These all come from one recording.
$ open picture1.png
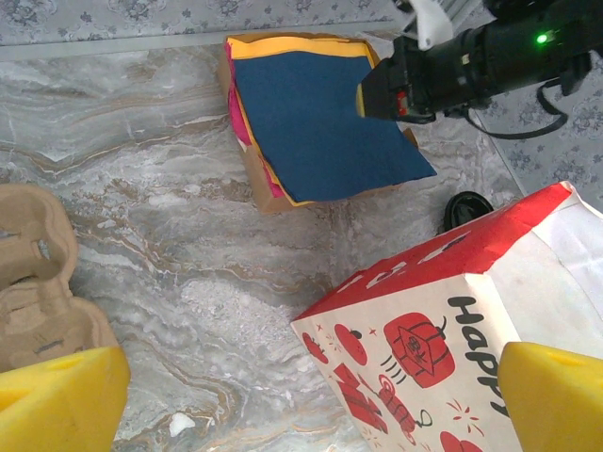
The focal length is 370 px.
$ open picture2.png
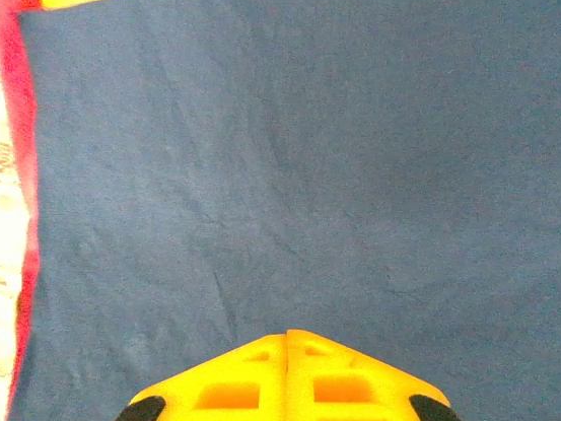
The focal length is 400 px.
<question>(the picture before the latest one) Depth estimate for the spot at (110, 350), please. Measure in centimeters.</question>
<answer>8.8cm</answer>
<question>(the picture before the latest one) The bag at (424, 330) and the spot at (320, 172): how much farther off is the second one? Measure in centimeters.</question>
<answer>19.5cm</answer>
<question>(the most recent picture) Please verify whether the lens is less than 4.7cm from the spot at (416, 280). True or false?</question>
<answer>false</answer>
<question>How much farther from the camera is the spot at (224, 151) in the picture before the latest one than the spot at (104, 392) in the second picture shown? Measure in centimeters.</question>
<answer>28.7cm</answer>
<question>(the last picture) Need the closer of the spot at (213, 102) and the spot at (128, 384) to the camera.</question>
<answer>the spot at (213, 102)</answer>
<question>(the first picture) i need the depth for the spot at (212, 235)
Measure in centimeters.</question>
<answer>40.2cm</answer>
